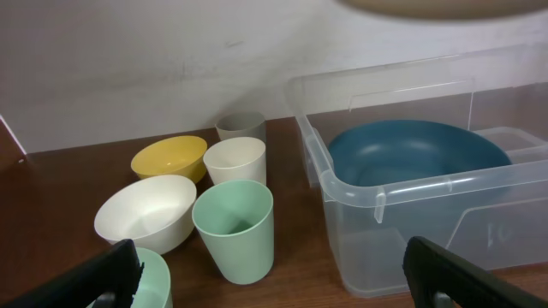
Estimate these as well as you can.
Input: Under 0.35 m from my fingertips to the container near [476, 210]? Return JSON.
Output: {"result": true}
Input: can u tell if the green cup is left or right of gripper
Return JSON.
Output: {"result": "left"}
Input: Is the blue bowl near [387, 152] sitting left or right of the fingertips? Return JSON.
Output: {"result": "right"}
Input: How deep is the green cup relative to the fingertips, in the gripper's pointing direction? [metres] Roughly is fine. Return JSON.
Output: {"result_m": 0.17}
